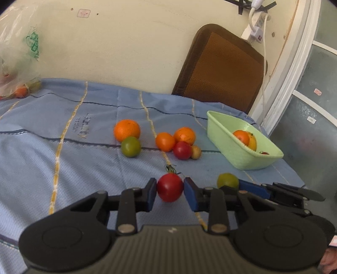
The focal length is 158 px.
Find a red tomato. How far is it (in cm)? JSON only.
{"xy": [169, 187], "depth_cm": 14.2}
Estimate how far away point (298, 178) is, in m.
0.376
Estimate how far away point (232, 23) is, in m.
0.371
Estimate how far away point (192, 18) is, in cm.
33.8
